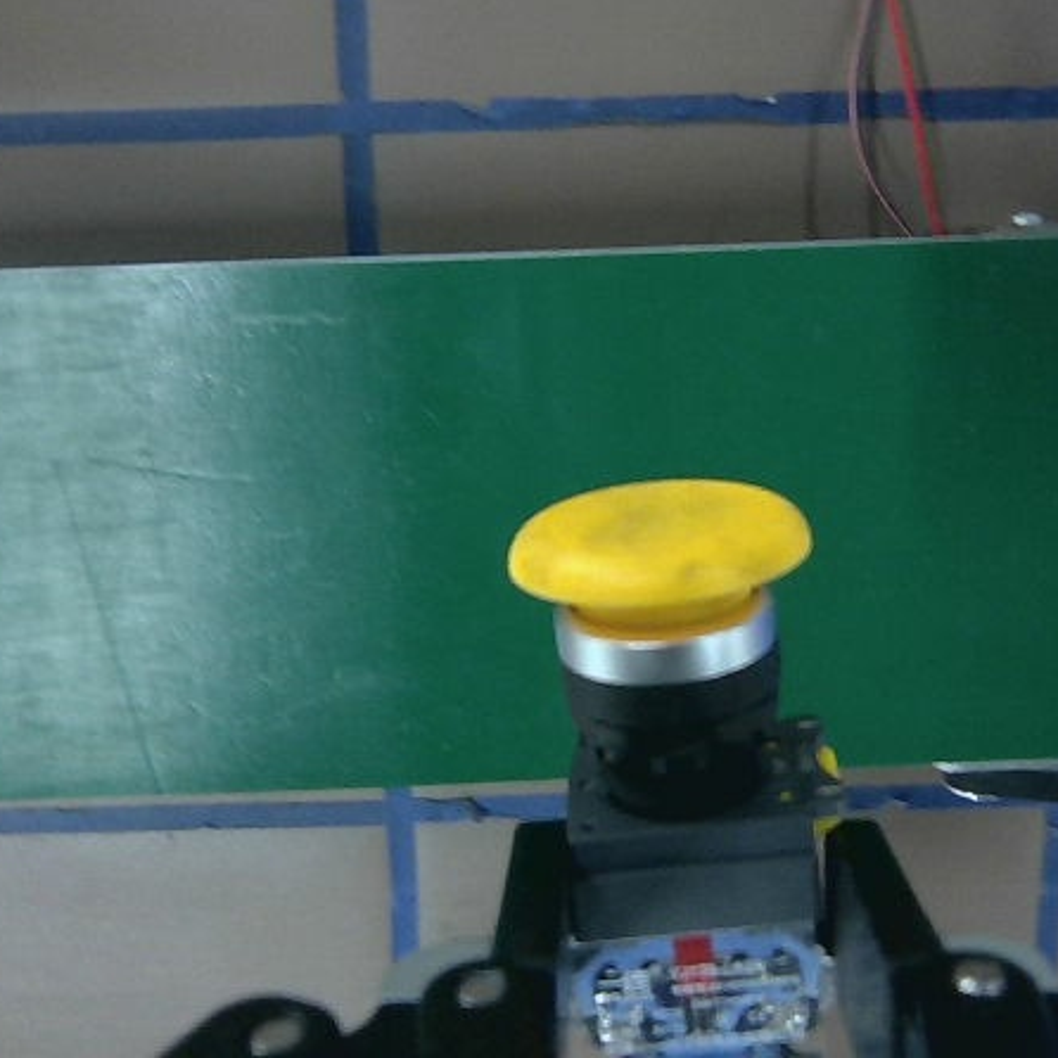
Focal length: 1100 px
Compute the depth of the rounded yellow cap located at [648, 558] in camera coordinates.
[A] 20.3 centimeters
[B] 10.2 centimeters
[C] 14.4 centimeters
C
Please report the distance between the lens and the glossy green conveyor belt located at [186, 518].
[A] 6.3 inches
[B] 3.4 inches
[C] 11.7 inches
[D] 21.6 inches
C
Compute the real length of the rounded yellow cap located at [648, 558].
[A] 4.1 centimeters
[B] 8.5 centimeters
A
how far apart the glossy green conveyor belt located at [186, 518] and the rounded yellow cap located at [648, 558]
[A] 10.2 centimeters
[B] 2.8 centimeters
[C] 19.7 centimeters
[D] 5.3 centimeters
C
